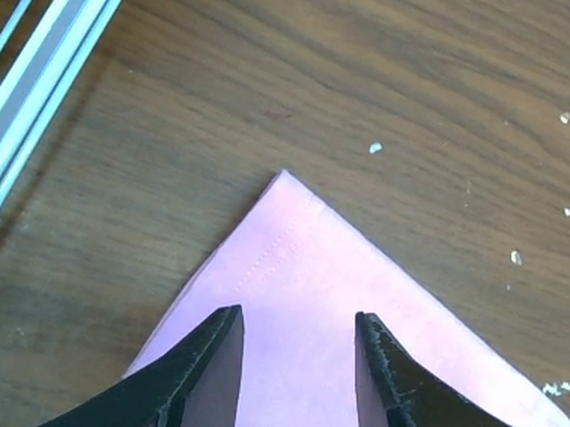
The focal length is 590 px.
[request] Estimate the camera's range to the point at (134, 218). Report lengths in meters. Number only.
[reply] 0.223
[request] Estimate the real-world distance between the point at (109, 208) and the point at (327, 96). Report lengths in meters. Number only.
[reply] 0.099
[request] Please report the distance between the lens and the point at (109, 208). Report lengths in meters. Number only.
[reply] 0.221
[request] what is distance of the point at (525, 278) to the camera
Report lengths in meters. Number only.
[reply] 0.261
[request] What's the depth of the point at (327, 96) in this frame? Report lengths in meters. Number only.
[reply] 0.249
